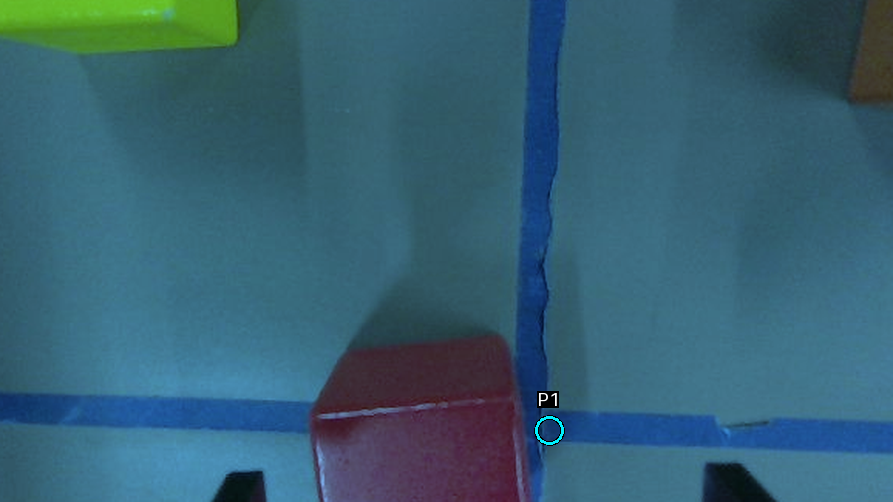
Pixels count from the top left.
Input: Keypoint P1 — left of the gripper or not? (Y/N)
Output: N
